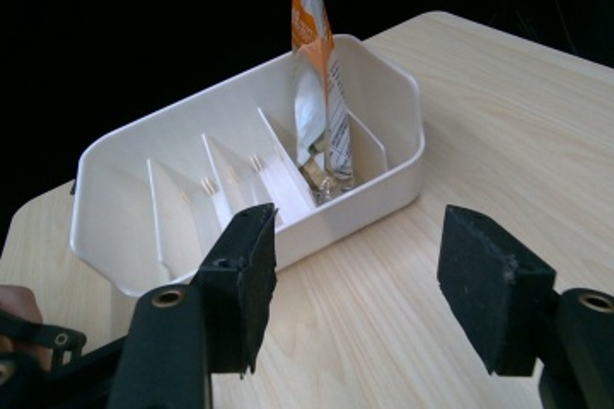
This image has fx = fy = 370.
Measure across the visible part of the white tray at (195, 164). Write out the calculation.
Real size: about 23.1 cm
Edges: (77, 253), (418, 101)
Size in pixels = sqrt((418 - 77)^2 + (253 - 101)^2) = 373 px
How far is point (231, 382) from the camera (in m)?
0.231
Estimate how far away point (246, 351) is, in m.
0.074
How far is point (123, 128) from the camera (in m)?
0.295
